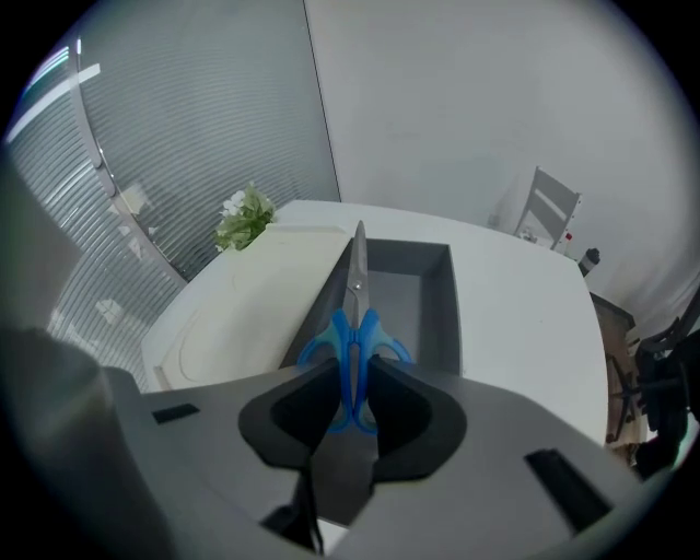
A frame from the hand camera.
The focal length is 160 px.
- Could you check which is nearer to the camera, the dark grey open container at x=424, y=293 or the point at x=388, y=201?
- the dark grey open container at x=424, y=293
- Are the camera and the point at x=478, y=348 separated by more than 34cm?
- Nope.
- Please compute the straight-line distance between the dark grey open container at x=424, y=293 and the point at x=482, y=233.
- I get 21.9cm.
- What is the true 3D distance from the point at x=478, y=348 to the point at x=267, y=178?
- Straight line: 93.5cm.
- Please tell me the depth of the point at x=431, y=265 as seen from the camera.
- About 19.9cm.
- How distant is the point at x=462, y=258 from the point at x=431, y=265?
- Roughly 9.8cm.
